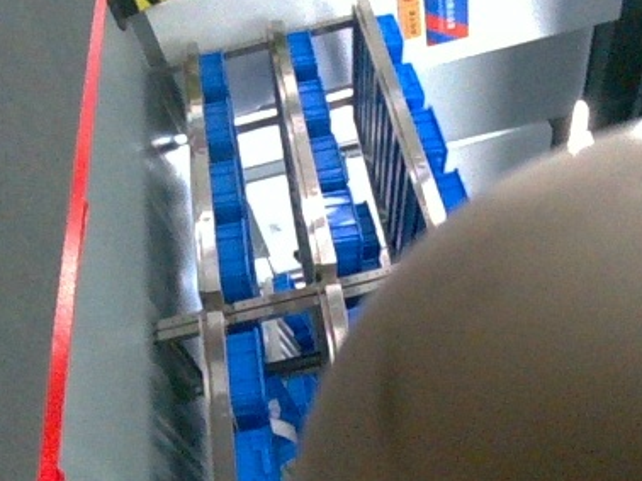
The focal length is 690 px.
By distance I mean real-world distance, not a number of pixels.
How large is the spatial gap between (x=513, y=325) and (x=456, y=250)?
0.015 meters

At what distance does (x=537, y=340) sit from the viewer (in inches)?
2.77

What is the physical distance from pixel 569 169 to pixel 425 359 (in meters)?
0.031

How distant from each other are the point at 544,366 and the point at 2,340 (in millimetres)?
434

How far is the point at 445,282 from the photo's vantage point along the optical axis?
0.271ft

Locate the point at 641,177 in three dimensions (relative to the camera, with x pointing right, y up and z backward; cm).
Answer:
(3.7, 0.7, -7.9)

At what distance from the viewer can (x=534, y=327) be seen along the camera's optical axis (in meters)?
0.072

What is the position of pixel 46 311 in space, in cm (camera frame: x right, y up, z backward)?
(-20.2, -5.3, -50.8)

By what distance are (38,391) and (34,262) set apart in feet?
0.334

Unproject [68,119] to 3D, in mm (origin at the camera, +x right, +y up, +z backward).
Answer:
(-238, 113, -664)

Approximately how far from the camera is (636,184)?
0.256ft

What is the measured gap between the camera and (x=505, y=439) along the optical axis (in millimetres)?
68

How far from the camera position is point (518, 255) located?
0.078 metres

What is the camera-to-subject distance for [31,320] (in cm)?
48.1

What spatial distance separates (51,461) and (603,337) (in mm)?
465

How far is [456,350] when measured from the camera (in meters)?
0.076

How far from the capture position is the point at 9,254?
0.478m

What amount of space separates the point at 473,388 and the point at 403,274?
0.024 meters
